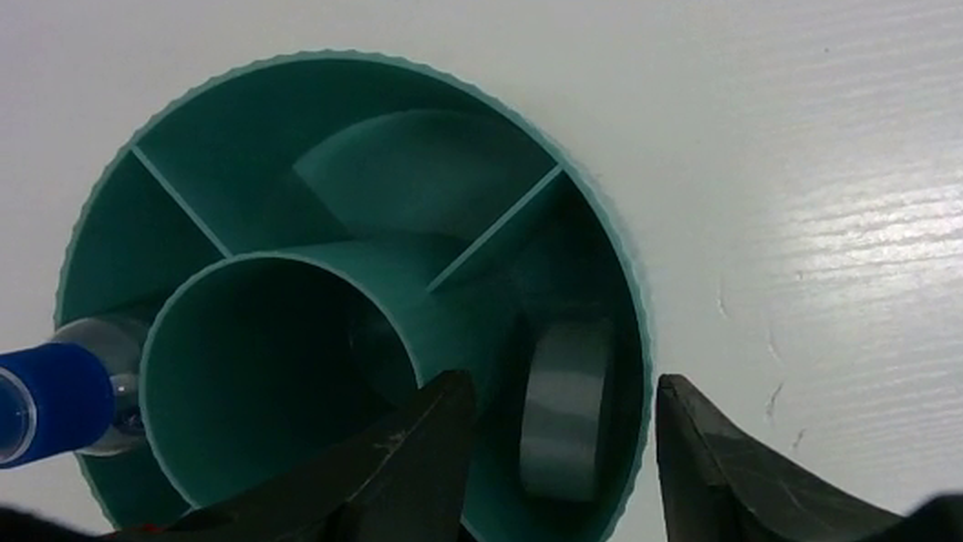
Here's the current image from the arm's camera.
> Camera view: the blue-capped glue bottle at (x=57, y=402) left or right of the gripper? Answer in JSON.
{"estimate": "left"}
